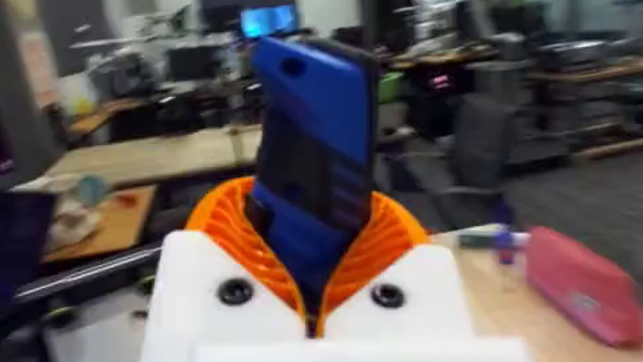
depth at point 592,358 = 0.66 m
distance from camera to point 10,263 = 0.91 m
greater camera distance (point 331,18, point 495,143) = point 331,18
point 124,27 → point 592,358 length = 5.28 m
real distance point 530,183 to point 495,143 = 1.79 m
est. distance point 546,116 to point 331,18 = 3.16 m
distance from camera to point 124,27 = 4.99 m
